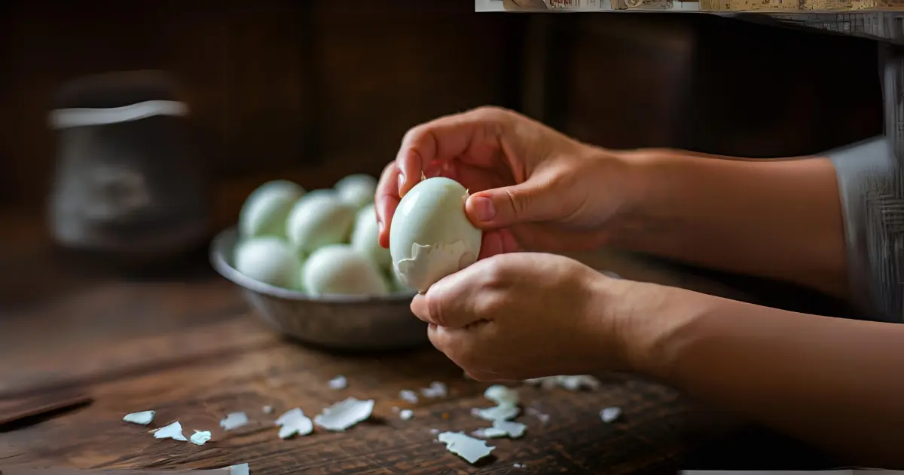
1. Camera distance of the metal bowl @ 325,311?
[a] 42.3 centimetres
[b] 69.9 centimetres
[b] 69.9 centimetres
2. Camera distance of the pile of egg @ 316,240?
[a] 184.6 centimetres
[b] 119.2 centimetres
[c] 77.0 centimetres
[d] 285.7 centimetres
[c] 77.0 centimetres
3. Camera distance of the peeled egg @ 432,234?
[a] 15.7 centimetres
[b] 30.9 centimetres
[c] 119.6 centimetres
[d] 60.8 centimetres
[d] 60.8 centimetres
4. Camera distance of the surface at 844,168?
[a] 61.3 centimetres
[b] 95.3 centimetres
[a] 61.3 centimetres
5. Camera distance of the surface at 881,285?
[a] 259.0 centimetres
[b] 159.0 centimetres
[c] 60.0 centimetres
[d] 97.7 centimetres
[c] 60.0 centimetres
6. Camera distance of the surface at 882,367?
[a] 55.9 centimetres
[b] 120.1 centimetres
[a] 55.9 centimetres
